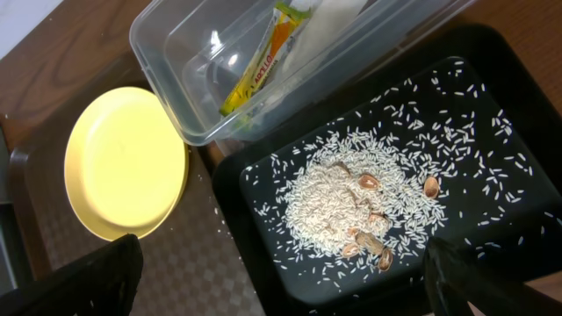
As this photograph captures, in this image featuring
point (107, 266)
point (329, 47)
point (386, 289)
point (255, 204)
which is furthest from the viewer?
point (255, 204)

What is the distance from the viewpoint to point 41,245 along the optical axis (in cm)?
39.2

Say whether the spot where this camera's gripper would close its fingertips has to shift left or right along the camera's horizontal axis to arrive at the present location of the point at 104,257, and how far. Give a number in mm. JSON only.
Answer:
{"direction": "left", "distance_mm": 48}

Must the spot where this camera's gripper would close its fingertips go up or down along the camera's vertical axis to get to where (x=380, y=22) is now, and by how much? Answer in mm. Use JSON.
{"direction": "up", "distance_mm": 130}

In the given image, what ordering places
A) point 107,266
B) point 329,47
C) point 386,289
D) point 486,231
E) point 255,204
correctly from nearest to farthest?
point 107,266 → point 329,47 → point 486,231 → point 386,289 → point 255,204

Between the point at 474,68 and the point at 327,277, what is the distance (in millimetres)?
231

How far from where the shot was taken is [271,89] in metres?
0.205

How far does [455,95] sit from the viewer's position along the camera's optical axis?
0.249 meters

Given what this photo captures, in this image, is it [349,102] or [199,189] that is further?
[199,189]

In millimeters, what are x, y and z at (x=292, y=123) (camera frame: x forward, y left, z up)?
(285, -14, 33)

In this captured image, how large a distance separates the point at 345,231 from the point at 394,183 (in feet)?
0.210

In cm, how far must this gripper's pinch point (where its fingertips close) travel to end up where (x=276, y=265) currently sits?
21.1

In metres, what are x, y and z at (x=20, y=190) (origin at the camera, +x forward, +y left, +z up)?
(0.410, 0.374, -0.048)

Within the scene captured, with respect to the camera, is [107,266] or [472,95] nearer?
[107,266]

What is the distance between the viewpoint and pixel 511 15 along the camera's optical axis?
24.0 cm

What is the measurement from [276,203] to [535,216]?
0.219 m

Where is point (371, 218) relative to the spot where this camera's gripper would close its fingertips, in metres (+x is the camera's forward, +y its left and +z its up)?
(0.168, -0.086, -0.022)

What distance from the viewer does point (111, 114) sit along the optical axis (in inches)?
14.39

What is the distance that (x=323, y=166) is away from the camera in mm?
281

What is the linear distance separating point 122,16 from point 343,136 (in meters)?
0.336

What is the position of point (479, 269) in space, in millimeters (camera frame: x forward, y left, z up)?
(70, -50, -28)

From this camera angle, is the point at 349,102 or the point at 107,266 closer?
the point at 107,266

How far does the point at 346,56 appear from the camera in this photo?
0.737 ft

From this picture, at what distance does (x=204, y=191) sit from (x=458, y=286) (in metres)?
0.277

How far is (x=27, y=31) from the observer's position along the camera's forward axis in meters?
0.432

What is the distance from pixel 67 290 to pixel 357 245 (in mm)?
241

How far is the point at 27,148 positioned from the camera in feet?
1.358
